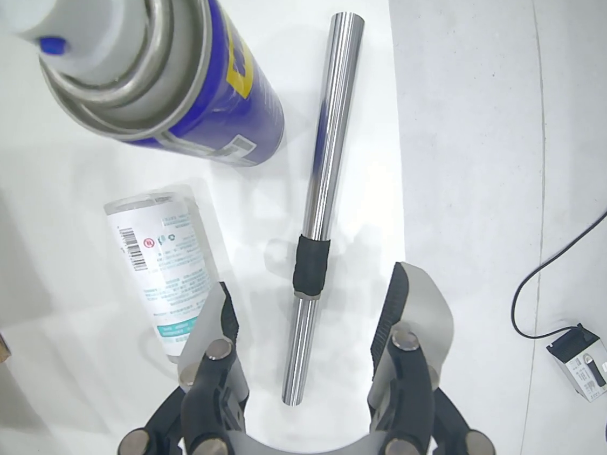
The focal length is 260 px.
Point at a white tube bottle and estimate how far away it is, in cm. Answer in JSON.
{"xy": [165, 254], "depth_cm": 13.1}
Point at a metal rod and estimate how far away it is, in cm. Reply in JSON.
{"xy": [326, 146], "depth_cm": 13.4}
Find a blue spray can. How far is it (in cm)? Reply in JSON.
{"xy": [197, 92], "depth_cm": 5.7}
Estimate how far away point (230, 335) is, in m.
0.097
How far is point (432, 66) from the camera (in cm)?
59.5
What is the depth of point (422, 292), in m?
0.095
